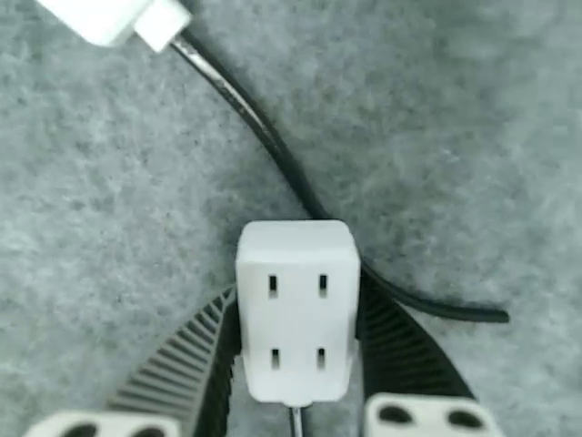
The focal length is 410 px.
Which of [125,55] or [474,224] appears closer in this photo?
[125,55]

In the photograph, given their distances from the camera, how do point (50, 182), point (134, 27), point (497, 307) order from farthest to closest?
point (497, 307) > point (50, 182) > point (134, 27)

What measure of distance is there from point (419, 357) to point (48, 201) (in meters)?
0.10

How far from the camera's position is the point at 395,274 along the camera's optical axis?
0.12 m

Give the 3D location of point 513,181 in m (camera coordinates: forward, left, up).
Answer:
(0.119, -0.064, 0.010)

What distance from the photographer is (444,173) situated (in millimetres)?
116

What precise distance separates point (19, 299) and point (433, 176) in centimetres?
12.1

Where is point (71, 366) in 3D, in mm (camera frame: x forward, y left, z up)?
(123, 65, -44)

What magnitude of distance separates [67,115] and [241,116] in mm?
42

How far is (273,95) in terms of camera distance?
0.10 metres

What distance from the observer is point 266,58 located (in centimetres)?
10.3

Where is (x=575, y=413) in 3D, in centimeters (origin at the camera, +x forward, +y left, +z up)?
(15.0, -10.5, -7.2)

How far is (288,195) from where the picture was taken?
0.11 meters

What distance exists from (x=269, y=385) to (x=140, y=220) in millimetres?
56

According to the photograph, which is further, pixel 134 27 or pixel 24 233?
pixel 24 233

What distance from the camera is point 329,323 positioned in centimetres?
10.2

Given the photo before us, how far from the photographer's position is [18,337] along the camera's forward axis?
4.65 inches

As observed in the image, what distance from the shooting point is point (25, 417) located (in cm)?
12.7

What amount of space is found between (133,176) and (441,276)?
0.306 ft

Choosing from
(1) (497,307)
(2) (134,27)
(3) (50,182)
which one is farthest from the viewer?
(1) (497,307)

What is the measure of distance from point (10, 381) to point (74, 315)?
0.03 meters

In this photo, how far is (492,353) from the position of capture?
13.6 cm

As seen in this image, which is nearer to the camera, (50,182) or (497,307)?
(50,182)
